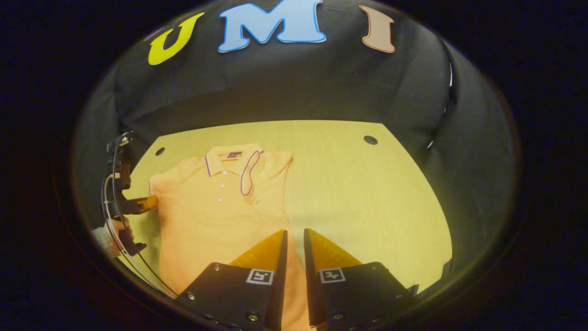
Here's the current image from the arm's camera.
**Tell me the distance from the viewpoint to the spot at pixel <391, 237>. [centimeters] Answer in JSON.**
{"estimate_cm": 24.0}

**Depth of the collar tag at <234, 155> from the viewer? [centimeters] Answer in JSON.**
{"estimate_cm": 41.8}

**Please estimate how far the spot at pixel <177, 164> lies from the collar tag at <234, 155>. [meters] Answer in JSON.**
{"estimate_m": 0.231}

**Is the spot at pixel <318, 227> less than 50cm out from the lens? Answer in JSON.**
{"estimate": true}

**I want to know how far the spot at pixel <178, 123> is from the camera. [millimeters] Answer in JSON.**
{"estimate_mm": 499}

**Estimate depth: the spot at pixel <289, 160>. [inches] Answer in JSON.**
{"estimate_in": 15.4}

